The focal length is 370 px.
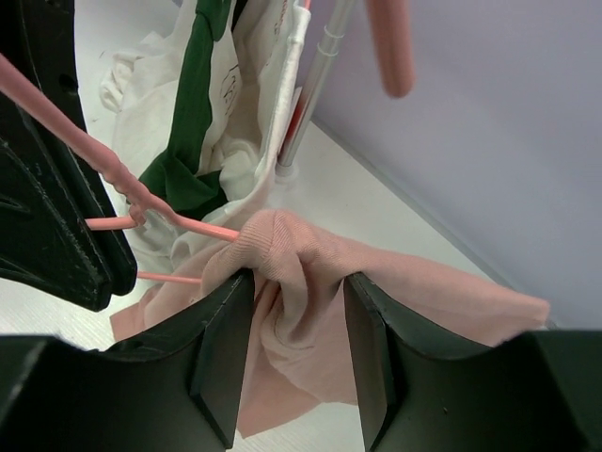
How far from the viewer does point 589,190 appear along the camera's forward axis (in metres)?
0.502

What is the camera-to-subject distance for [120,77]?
56.4 centimetres

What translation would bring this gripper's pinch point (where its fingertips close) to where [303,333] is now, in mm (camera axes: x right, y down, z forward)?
(3, 29, 20)

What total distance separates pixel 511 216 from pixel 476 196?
0.062 metres

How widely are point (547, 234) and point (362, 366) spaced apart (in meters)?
0.602

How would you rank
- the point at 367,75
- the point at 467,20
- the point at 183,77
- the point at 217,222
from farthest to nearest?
the point at 367,75
the point at 467,20
the point at 217,222
the point at 183,77

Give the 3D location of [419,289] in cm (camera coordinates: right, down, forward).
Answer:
(5.4, 2.9, 16.4)

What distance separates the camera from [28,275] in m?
0.121

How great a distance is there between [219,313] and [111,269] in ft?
0.171

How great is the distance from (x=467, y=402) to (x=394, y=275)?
11.2 centimetres

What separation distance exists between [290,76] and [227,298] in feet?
0.773

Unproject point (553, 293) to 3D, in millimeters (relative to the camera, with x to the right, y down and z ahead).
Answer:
(450, 121, 644)

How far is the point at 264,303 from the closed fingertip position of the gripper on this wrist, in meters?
0.024

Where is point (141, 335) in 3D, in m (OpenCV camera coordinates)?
(-0.035, 0.025, 0.082)

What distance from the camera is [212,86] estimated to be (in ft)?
1.322

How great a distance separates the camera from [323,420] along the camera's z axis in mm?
483

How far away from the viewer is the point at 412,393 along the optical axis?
62 millimetres

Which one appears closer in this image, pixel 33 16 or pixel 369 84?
pixel 33 16

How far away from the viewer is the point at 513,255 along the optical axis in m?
0.646

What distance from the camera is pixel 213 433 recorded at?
8.9 centimetres

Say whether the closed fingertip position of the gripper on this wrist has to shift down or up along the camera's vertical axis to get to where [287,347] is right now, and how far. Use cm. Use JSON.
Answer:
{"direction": "down", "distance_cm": 3.8}

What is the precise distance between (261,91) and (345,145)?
0.291 metres

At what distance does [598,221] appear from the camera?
1.709ft

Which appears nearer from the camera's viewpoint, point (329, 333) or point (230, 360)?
point (230, 360)

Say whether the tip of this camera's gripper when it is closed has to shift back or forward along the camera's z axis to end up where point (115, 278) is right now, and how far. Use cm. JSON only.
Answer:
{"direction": "back", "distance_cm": 2.2}

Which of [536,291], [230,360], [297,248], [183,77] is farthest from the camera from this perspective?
[536,291]
